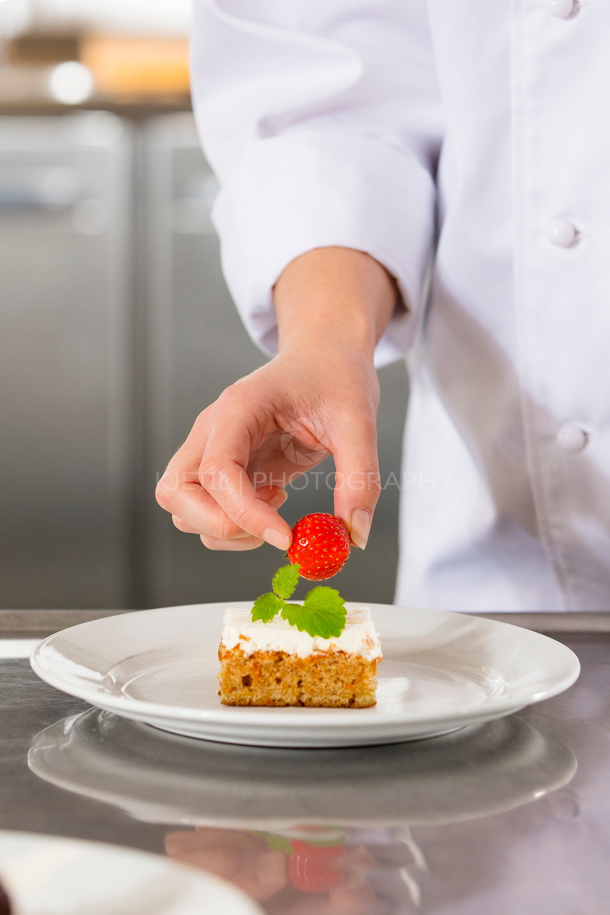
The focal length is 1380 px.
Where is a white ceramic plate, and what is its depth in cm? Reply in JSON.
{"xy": [406, 693], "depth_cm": 67.6}
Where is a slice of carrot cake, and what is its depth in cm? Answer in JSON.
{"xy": [298, 663], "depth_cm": 69.6}
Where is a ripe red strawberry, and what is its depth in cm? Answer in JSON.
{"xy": [319, 545], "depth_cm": 70.3}
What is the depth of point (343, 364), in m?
0.770
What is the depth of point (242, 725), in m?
0.575
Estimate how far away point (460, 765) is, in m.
0.591
